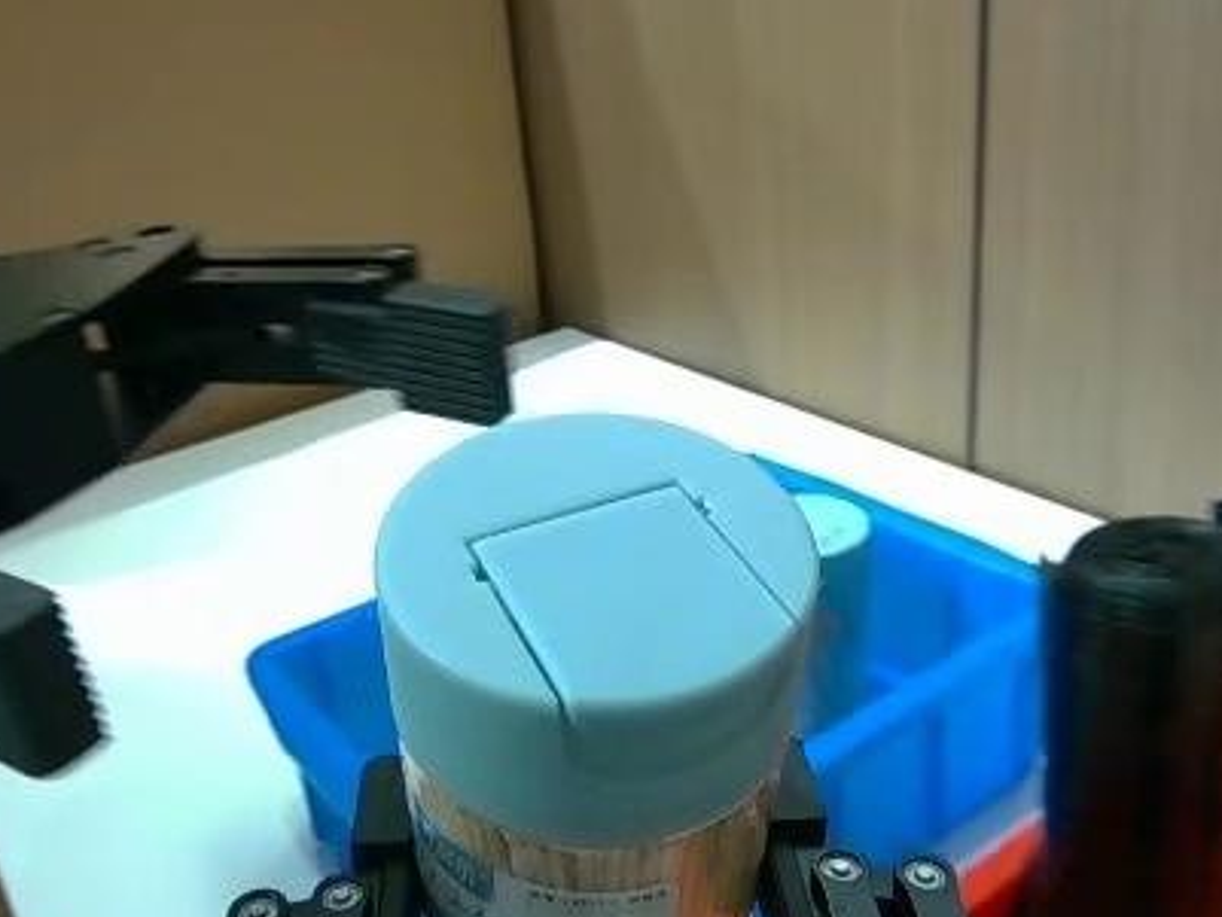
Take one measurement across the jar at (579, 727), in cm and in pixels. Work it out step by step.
Real span ≈ 4.1 cm
Edge pixels: (401, 741), (793, 712)
Apparent span = √((793 - 401)² + (741 - 712)²) = 393 px
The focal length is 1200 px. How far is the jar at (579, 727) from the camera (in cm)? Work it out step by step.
Depth = focal length · real span / apparent span = 1200 · 4.1 / 393 = 12.5 cm
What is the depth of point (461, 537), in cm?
12.4
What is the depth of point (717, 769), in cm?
11.9
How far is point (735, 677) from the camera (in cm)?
11.4
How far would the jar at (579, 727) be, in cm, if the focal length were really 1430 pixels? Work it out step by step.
Depth = focal length · real span / apparent span = 1430 · 4.1 / 393 = 14.9 cm
